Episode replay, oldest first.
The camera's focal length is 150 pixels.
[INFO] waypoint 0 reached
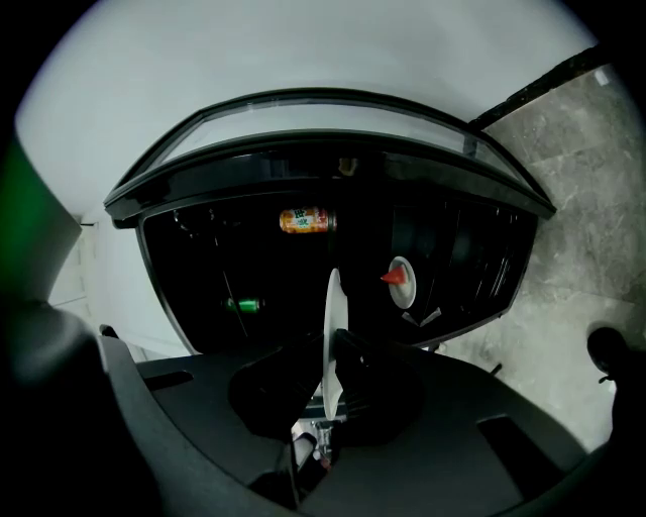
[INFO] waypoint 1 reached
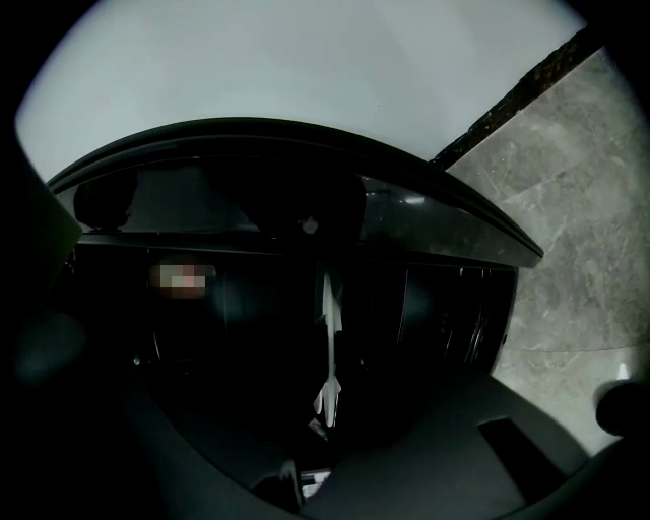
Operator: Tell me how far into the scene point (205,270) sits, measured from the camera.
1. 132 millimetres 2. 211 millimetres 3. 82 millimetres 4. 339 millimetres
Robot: 2.
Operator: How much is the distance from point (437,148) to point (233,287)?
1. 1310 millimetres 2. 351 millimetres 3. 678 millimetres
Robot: 3.
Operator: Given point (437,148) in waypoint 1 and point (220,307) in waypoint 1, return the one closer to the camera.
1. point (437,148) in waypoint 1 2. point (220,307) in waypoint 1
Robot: 2.
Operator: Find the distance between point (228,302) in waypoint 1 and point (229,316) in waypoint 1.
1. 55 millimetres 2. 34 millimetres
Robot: 2.
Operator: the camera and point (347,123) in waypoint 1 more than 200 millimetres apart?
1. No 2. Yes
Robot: 2.
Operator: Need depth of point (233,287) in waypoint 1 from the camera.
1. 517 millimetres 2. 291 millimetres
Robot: 2.
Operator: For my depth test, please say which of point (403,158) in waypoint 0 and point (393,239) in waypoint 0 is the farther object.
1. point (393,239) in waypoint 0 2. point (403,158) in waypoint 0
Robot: 1.
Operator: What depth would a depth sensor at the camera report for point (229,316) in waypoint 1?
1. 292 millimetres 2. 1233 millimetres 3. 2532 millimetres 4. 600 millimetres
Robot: 1.
